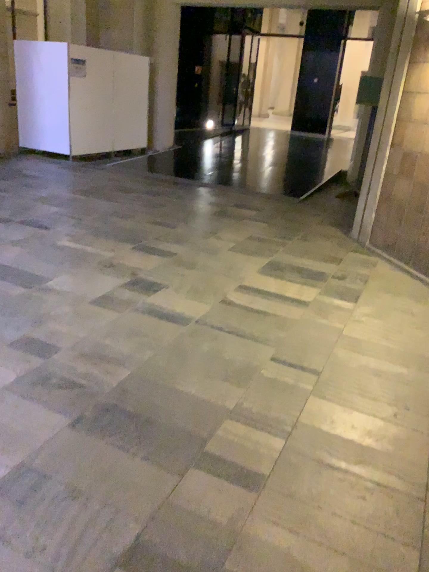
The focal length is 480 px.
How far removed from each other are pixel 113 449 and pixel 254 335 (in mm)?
1337

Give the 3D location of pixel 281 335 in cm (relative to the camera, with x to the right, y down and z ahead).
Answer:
(45, 37, 315)

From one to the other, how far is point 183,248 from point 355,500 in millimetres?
3146

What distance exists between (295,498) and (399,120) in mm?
3846

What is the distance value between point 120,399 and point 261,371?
82 cm

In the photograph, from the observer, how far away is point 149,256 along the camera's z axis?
4.34 meters

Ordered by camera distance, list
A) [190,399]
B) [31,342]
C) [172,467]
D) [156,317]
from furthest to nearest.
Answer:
[156,317], [31,342], [190,399], [172,467]

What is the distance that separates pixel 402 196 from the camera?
4.59 meters

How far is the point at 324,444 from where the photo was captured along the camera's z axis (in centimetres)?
217

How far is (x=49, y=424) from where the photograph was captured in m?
2.15

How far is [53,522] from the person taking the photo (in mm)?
1676

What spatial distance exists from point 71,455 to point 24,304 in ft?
5.10

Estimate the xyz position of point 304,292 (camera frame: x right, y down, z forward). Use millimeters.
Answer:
(732, 105, 3855)

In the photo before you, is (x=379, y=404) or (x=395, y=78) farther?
(x=395, y=78)

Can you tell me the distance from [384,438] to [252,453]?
665mm

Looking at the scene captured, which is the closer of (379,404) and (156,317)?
(379,404)

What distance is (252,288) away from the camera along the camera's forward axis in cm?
387

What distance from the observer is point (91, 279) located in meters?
3.72

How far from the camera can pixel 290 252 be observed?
4.77 metres

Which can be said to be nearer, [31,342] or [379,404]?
[379,404]

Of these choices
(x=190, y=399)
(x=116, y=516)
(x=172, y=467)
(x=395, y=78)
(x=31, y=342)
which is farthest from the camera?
(x=395, y=78)

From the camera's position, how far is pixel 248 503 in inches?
72.1

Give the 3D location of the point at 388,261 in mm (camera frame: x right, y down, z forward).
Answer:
(1732, -181, 4699)
